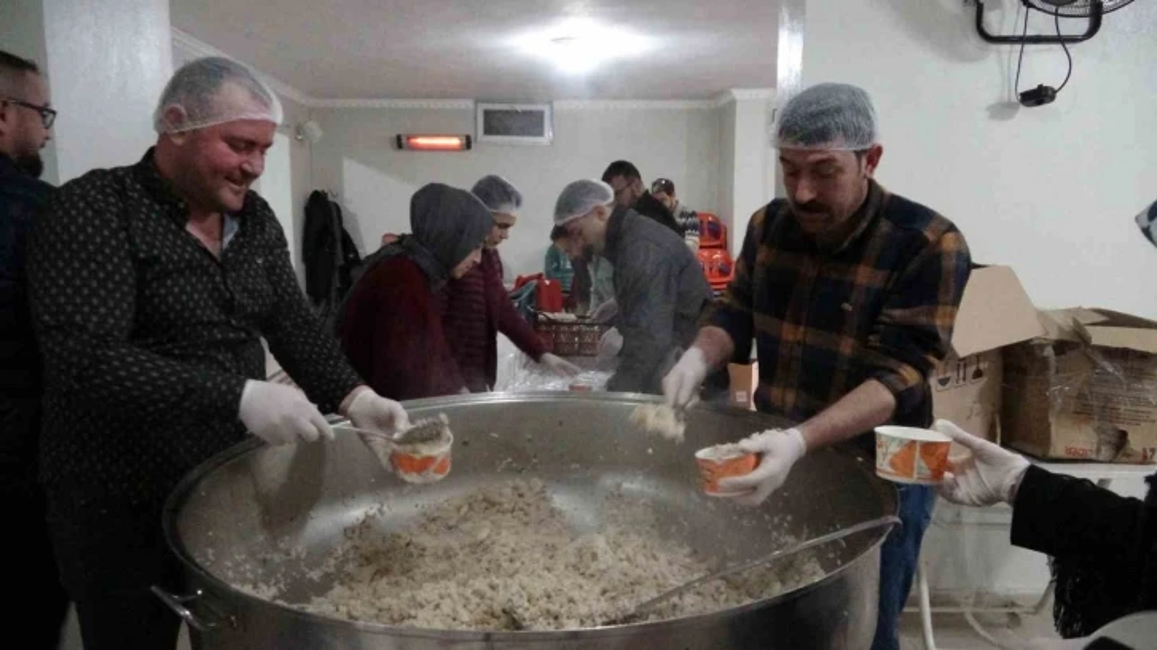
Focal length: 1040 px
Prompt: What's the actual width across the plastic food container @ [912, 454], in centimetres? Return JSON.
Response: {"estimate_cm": 9.9}

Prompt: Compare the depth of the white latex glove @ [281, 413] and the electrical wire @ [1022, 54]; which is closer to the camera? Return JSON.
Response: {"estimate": "white latex glove"}

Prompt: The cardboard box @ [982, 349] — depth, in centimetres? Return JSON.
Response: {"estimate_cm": 223.8}

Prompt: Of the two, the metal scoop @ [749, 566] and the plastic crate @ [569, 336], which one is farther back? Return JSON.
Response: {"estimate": "plastic crate"}

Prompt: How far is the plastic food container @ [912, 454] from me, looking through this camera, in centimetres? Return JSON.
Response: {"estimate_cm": 145.1}

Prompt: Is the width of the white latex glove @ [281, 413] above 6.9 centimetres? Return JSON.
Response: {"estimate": true}

